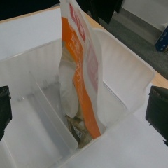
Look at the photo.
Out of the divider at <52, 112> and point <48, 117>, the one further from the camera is point <48, 117>.
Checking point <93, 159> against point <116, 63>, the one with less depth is point <93, 159>.
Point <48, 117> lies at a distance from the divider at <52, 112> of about 4.8 cm.
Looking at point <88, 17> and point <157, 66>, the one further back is point <157, 66>.
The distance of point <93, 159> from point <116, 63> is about 16.0 cm.
